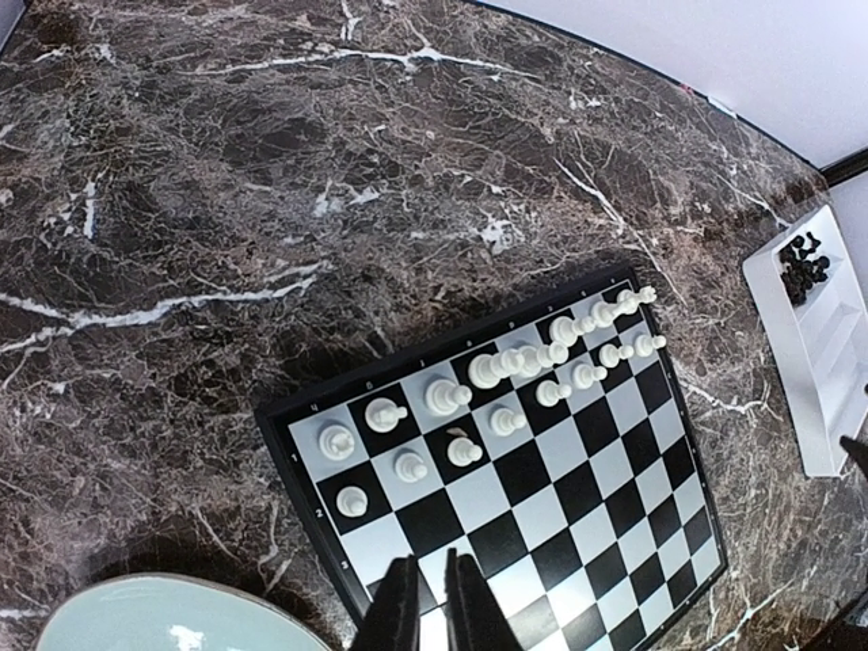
- Is the white chessmen located at (384, 414) left or right of the gripper, and by how much? Measure in centimetres. Roughly is fine. Answer in JSON. Count right as positive.
- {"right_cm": -2}
- Could you tell me how far to the left or right the chessboard located at (574, 494) is from the fingers? Measure in centimetres. Roughly is fine. Answer in JSON. Positive means right.
- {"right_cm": 9}
- How far is the white chessmen located at (384, 414) beyond where the jaws currently end, along the gripper axis? Measure in centimetres. Roughly is fine. Answer in JSON.
- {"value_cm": 13}
- Along the approach direction, how far is the chessboard located at (574, 494) past the fingertips? Measure in centimetres. Roughly is fine. Answer in JSON.
- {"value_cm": 14}
